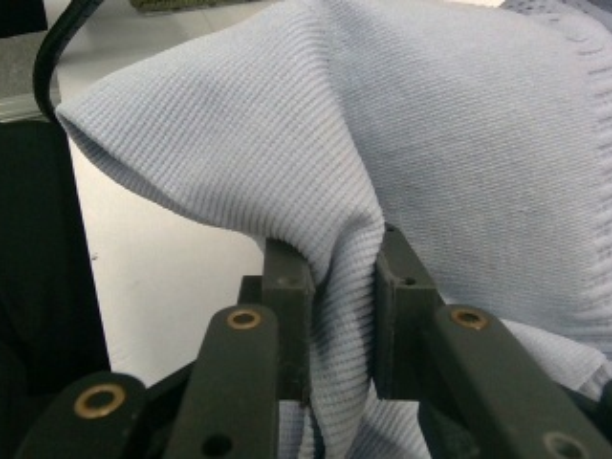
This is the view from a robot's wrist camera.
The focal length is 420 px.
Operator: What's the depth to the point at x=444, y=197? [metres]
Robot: Around 0.104 m.
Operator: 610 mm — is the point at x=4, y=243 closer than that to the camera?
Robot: yes
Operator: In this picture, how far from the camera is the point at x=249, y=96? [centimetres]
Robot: The camera is 8.6 cm from the point at x=249, y=96.
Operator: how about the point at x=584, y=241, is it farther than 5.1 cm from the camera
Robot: yes
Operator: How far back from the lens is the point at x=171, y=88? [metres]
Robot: Close to 0.085 m.
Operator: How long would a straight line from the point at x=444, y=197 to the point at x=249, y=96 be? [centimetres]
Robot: It's about 5.3 cm.
